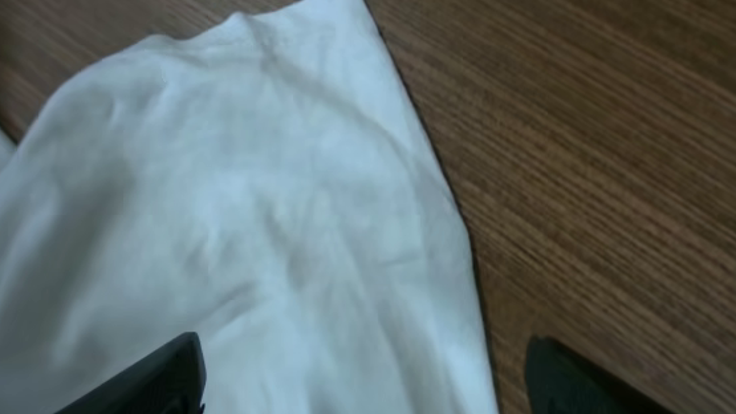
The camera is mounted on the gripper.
Let me know the depth of the spot at pixel <261, 147>. Use a full sentence. The spot at pixel <261, 147> lies at roughly 6.0 inches from the camera.
Where along the depth axis is the spot at pixel <358, 153>, counting from the camera? Use a full sentence. In this image, the depth of the spot at pixel <358, 153> is roughly 5.7 inches.
depth of the spot at pixel <86, 277>
Use a full sentence. The range from the camera to the spot at pixel <86, 277> is 6.2 inches.
Camera distance of the spot at pixel <670, 305>? Use a full sentence. Looking through the camera, the spot at pixel <670, 305> is about 4.8 inches away.
nearer the camera? the spot at pixel <659, 380> or the spot at pixel <450, 43>
Use a full sentence. Comparing the spot at pixel <659, 380> and the spot at pixel <450, 43>, the smaller distance from the camera belongs to the spot at pixel <659, 380>.
